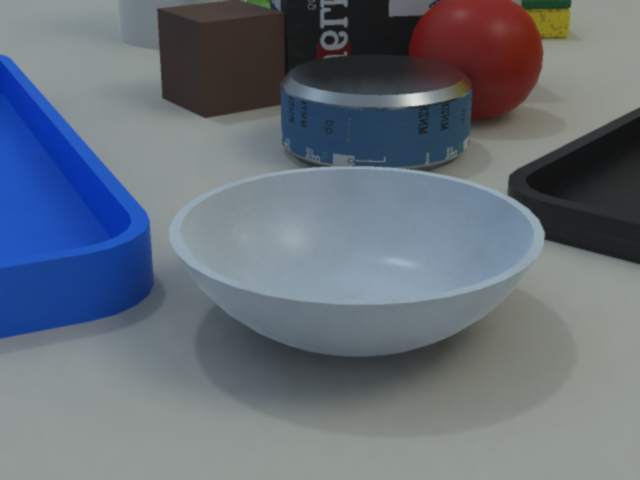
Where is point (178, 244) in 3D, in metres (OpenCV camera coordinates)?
(-0.040, 0.001, 0.304)

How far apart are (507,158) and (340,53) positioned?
0.124 m

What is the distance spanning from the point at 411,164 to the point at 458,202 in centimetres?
10.0

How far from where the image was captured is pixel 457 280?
337 millimetres

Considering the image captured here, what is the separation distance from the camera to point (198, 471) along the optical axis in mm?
254

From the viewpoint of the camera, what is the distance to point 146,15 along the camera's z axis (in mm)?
683

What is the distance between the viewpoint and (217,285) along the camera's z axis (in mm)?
284

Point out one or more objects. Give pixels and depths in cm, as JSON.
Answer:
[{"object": "can", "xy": [376, 112], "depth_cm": 44.0}]

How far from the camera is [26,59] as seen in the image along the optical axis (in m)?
0.662

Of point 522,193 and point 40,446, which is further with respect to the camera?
point 522,193

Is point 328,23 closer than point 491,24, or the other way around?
point 491,24

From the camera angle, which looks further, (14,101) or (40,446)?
(14,101)

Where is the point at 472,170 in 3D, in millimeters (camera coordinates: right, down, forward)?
(66, -30, 461)

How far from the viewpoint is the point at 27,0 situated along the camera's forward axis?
0.859 metres

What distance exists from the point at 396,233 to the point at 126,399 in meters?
0.117

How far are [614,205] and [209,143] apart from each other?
188 mm

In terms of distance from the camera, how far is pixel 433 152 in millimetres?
453

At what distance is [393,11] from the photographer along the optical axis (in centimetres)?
55.3
